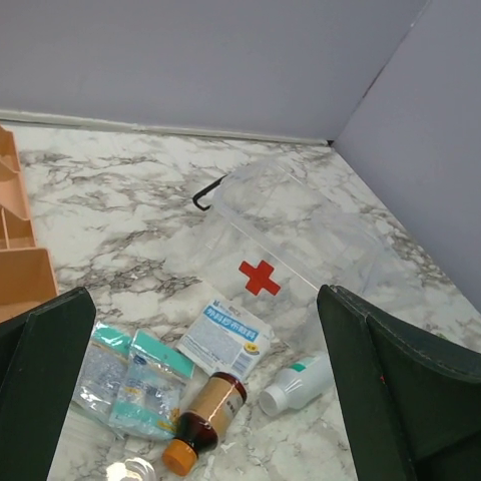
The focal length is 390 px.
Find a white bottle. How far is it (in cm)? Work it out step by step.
Location: (303, 381)
Endpoints: (287, 368), (306, 403)
Apparent size = sqrt((306 - 287)**2 + (403 - 368)**2) = 40 px
Real size ~ 4.4 cm
Distance = focal length * real size / apparent size = 390 * 4.4 / 40 = 42.9 cm
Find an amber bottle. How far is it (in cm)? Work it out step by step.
Location: (204, 423)
Endpoints: (185, 411), (220, 437)
Apparent size = sqrt((220 - 185)**2 + (437 - 411)**2) = 44 px
Real size ~ 4.0 cm
Distance = focal length * real size / apparent size = 390 * 4.0 / 44 = 35.5 cm
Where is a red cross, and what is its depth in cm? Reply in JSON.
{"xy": [258, 275], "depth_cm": 47.9}
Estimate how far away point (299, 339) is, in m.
0.507
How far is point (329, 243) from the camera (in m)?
0.685
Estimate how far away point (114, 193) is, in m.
0.577
